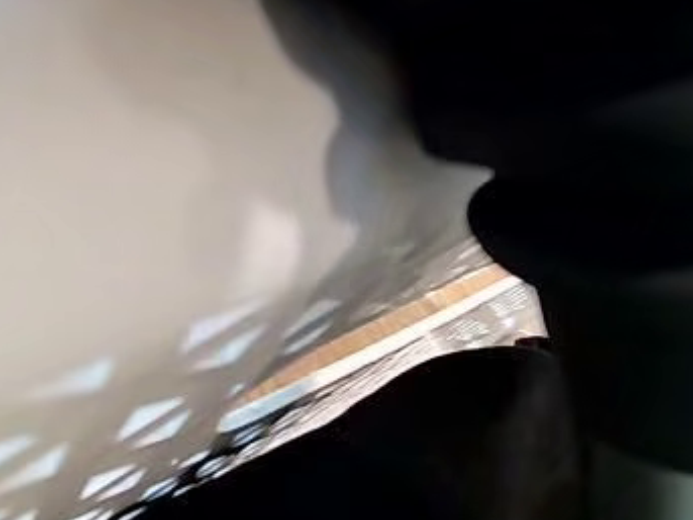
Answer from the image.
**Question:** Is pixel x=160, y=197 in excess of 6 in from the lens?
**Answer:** no

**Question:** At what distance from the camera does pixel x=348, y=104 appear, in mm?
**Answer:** 72 mm

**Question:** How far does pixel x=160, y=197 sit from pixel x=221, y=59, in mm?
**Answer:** 15 mm

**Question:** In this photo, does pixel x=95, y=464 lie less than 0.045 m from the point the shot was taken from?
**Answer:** no

